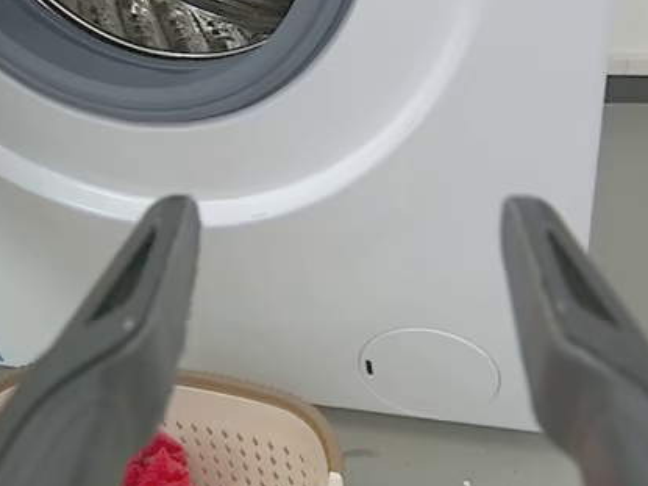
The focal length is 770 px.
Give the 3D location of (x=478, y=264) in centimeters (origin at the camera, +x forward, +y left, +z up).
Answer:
(54.7, -10.7, -1.5)

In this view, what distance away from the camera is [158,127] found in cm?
55.5

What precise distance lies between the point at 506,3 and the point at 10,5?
369mm

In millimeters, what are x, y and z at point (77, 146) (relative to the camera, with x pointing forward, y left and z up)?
(585, 189, 74)

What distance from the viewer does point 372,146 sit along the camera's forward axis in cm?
51.2

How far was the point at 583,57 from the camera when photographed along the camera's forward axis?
0.43 metres

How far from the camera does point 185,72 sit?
0.54 m

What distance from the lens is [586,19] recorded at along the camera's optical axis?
0.41 meters

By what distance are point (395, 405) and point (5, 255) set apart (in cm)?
35.5

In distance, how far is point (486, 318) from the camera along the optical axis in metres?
0.58

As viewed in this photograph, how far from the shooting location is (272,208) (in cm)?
55.9

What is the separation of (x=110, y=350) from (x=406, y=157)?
0.43m

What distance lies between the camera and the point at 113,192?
1.975 feet

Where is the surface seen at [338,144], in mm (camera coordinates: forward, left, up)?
(525, -8, 68)

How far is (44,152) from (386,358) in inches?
12.37

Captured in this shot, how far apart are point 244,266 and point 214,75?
0.15m

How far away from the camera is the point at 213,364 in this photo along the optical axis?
0.69 metres
